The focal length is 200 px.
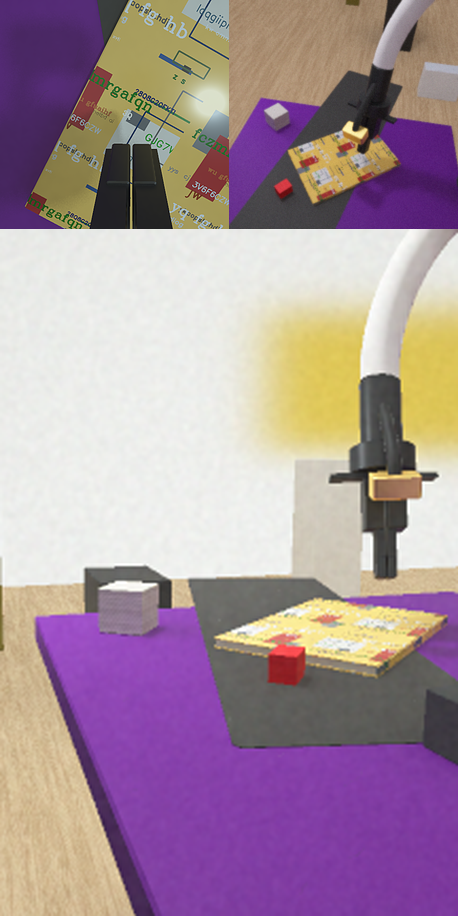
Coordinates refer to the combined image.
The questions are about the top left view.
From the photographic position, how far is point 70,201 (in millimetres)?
153

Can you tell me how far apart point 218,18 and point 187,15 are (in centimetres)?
1.9

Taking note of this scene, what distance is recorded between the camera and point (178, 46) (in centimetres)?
12.6

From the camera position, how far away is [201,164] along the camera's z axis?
0.136 metres

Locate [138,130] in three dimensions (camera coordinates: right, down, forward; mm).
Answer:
(17, 11, 138)

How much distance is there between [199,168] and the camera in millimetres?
137

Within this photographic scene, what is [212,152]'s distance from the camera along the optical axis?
0.134 meters

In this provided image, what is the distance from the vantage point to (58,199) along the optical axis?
0.154m

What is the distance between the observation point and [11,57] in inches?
5.96

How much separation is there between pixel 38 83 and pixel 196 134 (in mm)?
120

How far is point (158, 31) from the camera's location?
12.6 cm

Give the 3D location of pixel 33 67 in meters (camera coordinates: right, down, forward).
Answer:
(-0.060, -0.035, 0.151)

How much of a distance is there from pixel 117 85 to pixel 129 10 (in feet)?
0.155

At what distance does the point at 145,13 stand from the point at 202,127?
0.084 metres
